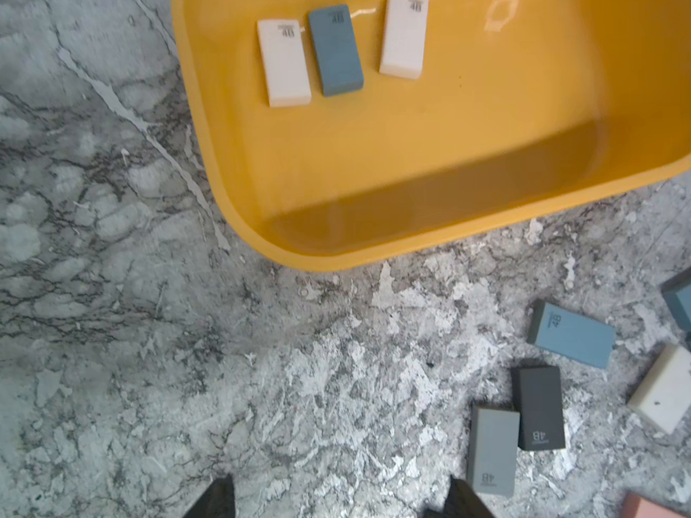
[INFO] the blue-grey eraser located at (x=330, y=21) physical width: 2.4 cm.
